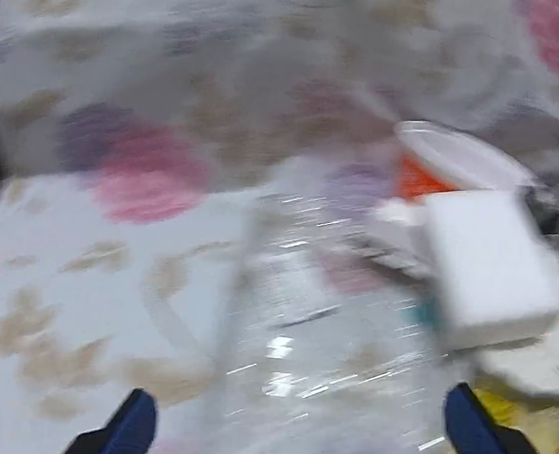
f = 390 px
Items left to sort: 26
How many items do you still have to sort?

26 items.

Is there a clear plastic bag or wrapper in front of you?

Yes, a clear, shiny plastic bag or wrapper is lying in front of me.

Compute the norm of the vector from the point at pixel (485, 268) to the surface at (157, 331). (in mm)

198 mm

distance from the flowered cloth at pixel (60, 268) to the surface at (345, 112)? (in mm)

273 mm

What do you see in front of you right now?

I see a blurry view of a floral-patterned surface with a clear plastic bag or wrapper, a white block-shaped item and a few other things bunched together on the right, with dark gripper tips at the bottom.

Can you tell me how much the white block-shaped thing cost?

No, I can't tell its price from the picture.

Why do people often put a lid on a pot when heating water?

A lid keeps heat in, so the water boils sooner.

